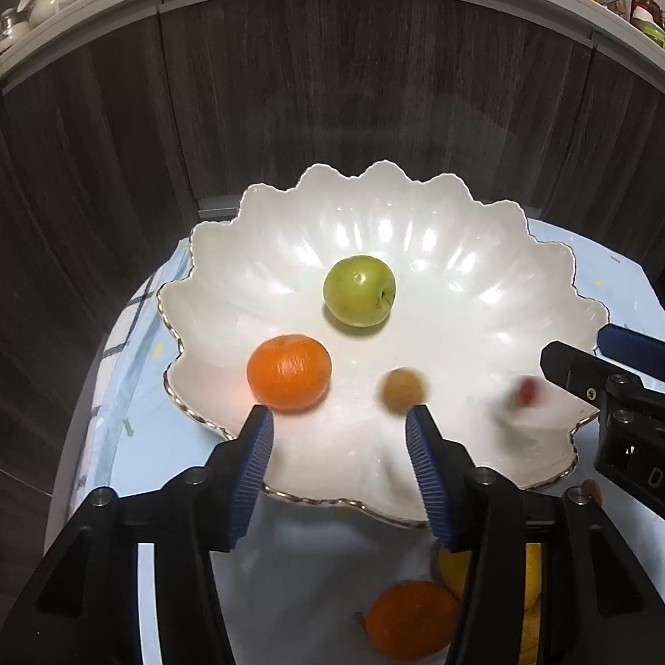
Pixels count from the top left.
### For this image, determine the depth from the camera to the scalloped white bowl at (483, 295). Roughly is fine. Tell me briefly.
It's about 258 millimeters away.

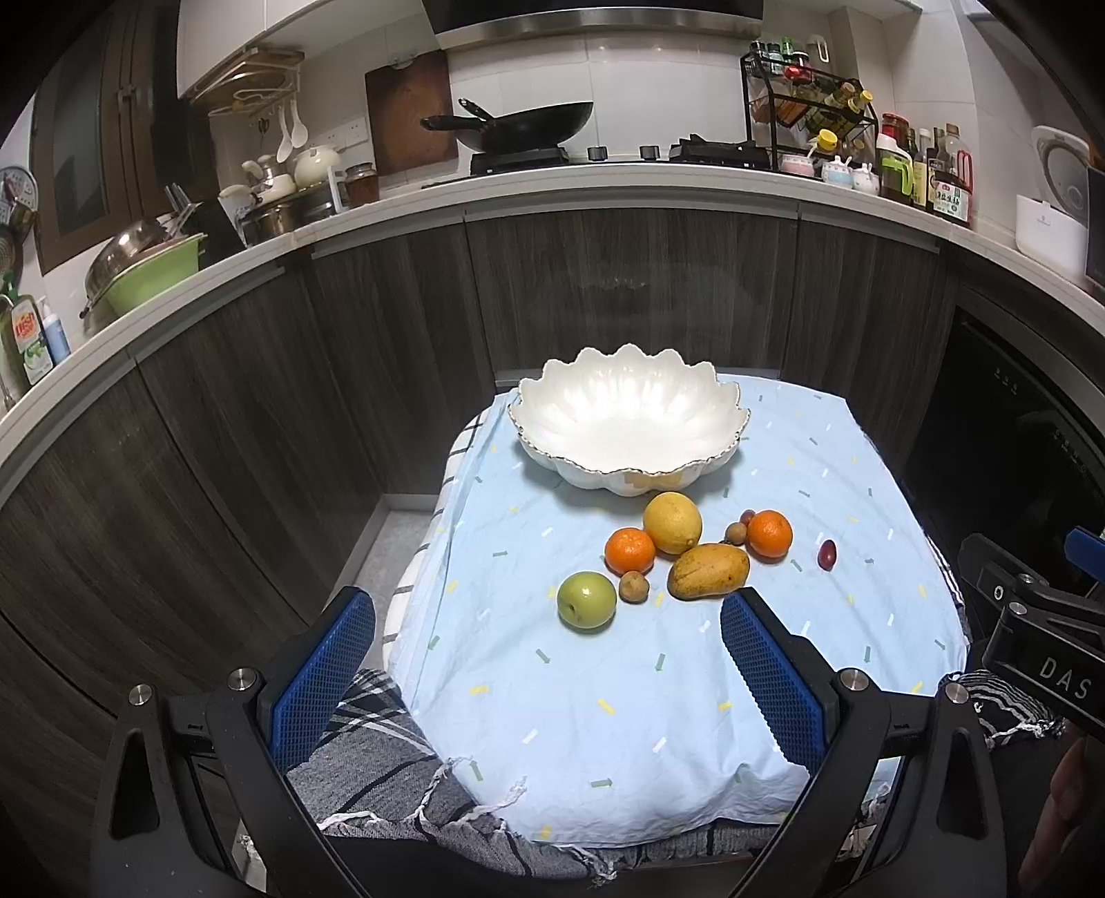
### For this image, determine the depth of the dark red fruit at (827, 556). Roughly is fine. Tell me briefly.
It's about 343 millimeters away.

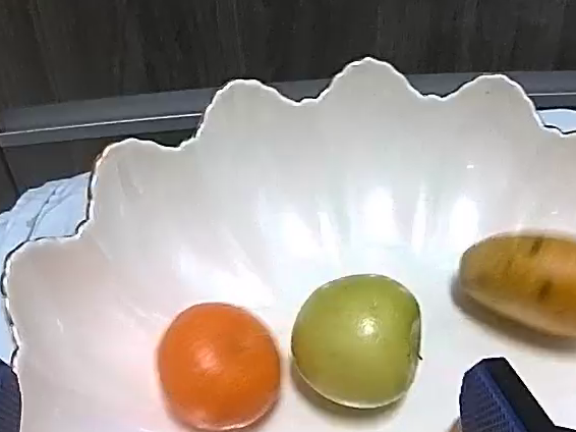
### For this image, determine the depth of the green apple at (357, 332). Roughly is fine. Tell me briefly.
It's about 198 millimeters away.

